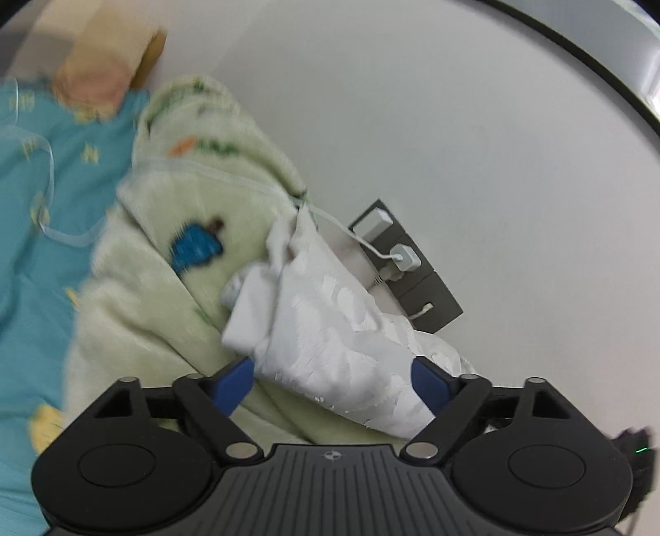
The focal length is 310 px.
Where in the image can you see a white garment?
(330, 330)

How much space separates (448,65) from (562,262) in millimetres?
426

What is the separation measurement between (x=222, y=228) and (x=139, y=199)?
0.375ft

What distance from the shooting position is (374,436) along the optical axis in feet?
0.770

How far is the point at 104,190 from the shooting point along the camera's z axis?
0.412 m

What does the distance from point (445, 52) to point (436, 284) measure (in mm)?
477

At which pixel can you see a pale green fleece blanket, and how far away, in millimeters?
(165,330), 208 millimeters

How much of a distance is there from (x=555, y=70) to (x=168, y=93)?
82.2cm

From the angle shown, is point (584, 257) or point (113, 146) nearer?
point (584, 257)

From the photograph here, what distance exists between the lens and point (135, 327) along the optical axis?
0.652ft

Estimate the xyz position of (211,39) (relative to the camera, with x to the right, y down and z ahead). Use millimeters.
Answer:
(-456, -927, 805)

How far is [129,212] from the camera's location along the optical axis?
0.926ft

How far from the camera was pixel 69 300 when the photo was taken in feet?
0.923

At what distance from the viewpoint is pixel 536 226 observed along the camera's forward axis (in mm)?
399

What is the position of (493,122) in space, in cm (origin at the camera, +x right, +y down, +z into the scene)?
(27.9, -28.6, 42.6)

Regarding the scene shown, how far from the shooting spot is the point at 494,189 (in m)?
0.435

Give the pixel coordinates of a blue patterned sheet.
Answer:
(33, 248)

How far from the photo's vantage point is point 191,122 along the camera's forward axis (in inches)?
14.39

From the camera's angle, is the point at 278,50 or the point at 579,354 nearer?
the point at 579,354

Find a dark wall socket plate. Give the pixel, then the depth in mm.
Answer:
[418,278], 496 mm

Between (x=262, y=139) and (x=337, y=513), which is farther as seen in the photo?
(x=262, y=139)
